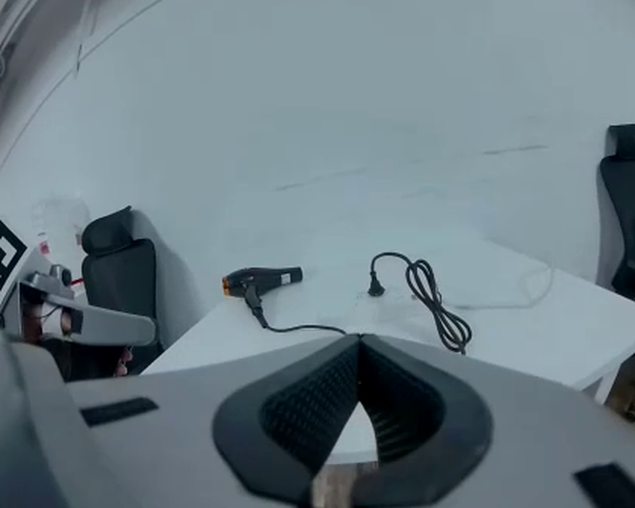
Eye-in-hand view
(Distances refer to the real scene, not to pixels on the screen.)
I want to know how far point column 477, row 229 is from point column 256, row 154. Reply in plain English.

The distance is about 80.5 cm.

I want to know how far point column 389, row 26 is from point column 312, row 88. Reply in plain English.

The distance is about 36.6 cm.

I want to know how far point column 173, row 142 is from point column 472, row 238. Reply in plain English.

The distance is about 117.7 cm.

